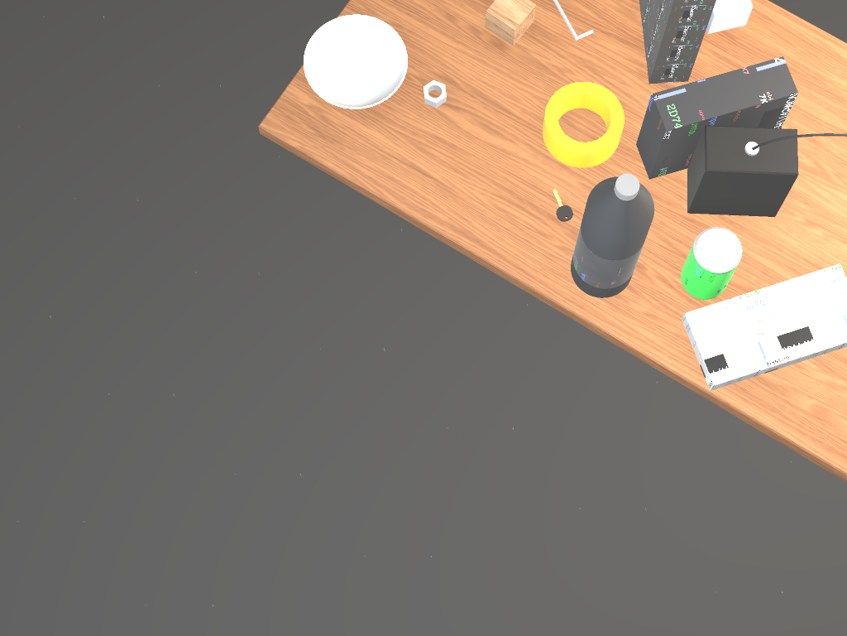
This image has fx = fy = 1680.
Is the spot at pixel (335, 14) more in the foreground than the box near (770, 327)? No
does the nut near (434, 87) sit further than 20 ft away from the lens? No
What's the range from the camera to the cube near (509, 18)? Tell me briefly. About 8.0 ft.
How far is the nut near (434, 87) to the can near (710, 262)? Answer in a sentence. They're about 1.6 ft apart.
